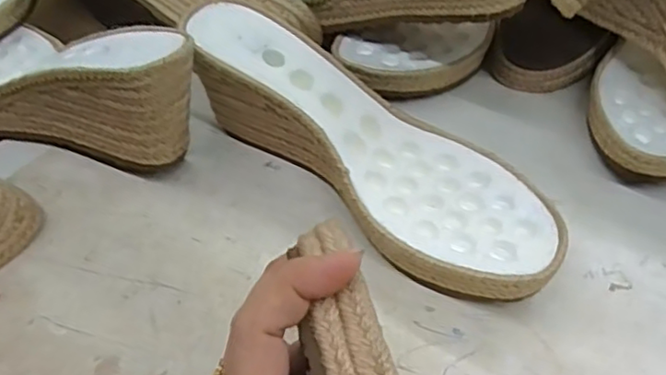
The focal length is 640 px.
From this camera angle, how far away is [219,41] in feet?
1.166

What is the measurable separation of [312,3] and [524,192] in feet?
0.611

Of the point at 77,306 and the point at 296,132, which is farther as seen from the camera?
the point at 296,132

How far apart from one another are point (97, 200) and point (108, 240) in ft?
0.104

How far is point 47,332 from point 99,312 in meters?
0.024

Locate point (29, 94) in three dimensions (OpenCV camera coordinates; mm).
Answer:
(-163, -50, 357)

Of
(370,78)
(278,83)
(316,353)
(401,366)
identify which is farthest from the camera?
(370,78)

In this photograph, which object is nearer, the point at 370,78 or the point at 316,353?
the point at 316,353

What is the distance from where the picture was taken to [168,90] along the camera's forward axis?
329 mm

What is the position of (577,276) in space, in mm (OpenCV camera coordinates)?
(129, 47, 327)

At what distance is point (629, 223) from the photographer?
353mm

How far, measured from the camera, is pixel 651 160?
13.67 inches

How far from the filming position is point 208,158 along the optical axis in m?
0.385

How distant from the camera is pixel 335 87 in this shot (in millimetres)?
361

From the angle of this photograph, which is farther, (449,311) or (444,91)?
(444,91)

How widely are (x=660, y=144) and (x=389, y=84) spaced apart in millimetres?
165

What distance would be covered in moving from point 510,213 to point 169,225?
179 mm

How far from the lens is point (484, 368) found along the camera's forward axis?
11.25 inches

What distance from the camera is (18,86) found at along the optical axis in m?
0.357

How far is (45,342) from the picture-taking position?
293 mm

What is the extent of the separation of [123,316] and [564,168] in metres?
0.262

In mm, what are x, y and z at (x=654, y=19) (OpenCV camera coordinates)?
(195, -101, 381)

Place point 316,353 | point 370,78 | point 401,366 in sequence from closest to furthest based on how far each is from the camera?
point 316,353 < point 401,366 < point 370,78
